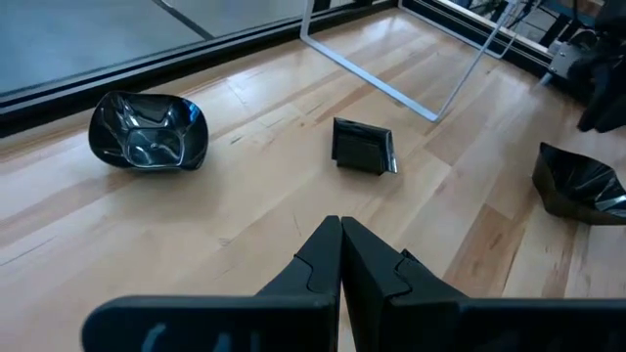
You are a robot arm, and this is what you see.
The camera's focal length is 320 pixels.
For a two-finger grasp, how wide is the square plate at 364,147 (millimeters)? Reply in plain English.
About 62 mm across.
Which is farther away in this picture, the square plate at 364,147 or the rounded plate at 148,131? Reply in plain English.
The square plate is more distant.
